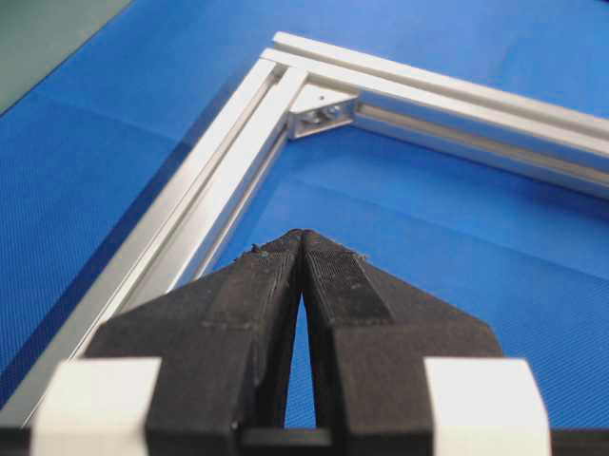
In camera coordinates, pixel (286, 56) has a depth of 0.338 metres.
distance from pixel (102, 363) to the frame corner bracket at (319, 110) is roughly 0.268 metres
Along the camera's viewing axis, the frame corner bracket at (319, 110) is 0.325 metres out.
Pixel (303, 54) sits 0.343 metres from the camera.
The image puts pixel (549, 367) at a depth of 0.253 metres.
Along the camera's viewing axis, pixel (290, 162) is 0.325 metres out.
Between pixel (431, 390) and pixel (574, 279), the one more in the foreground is pixel (431, 390).
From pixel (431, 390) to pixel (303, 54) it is 0.300 metres.
